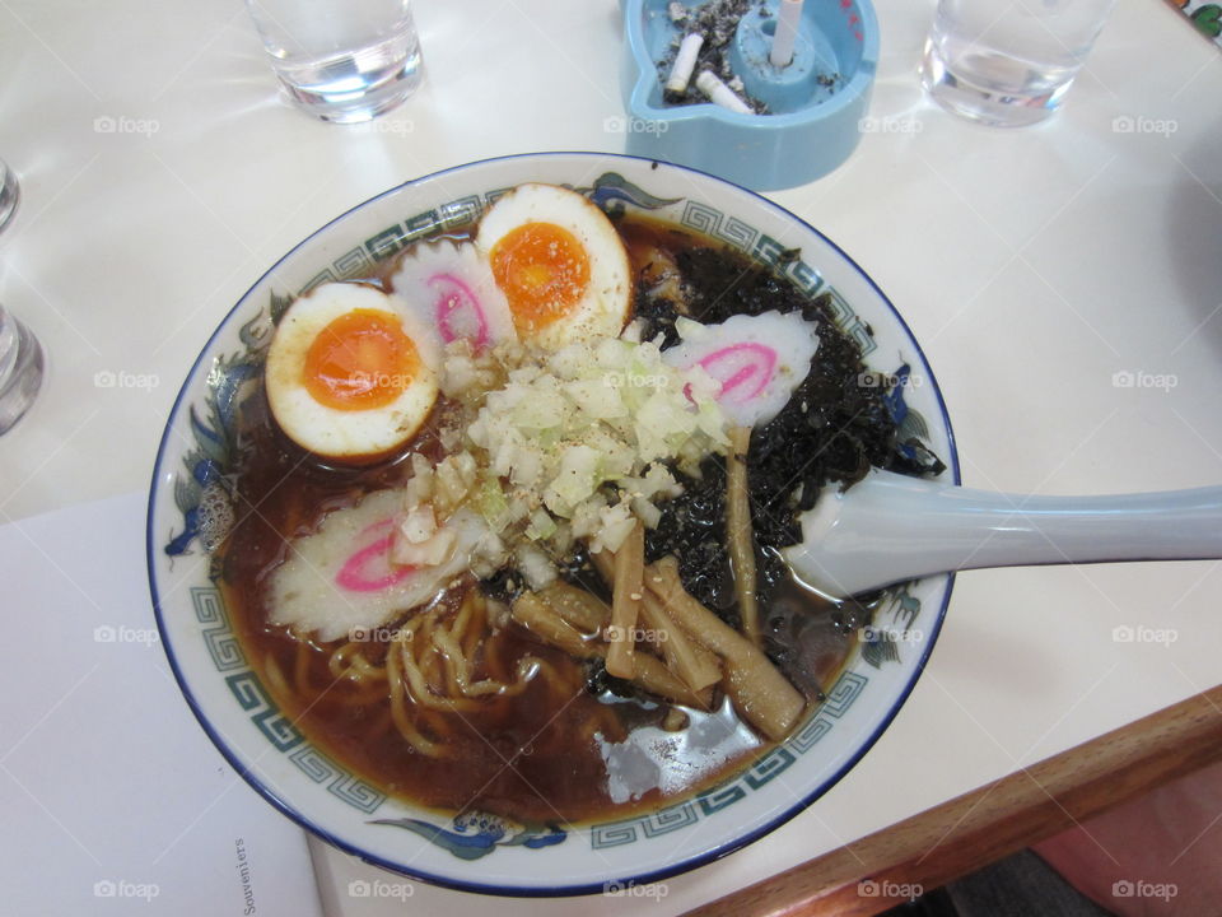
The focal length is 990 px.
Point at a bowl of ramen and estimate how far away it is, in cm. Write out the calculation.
Position in the image: (542, 522)
Opposite edges: (186, 688), (918, 350)
Span in the image = sqrt((918 - 186)^2 + (688 - 350)^2) = 806 px
Physical span: about 21.4 cm
Distance = focal length * physical span / span in the image = 990 * 21.4 / 806 = 26.3 cm
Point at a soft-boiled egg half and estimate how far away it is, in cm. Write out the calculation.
Position in the image: (350, 372)
Opposite edges: (321, 285), (378, 457)
Span in the image = sqrt((378 - 321)^2 + (457 - 285)^2) = 181 px
Physical span: about 5.1 cm
Distance = focal length * physical span / span in the image = 990 * 5.1 / 181 = 27.9 cm
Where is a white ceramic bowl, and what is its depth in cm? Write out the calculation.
Position in the image: (485, 834)
Opposite edges: (173, 662), (943, 420)
Span in the image = sqrt((943 - 173)^2 + (662 - 420)^2) = 807 px
Physical span: about 18.9 cm
Distance = focal length * physical span / span in the image = 990 * 18.9 / 807 = 23.2 cm
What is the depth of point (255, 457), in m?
0.27
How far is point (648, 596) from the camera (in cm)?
25.3
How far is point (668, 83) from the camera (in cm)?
32.6
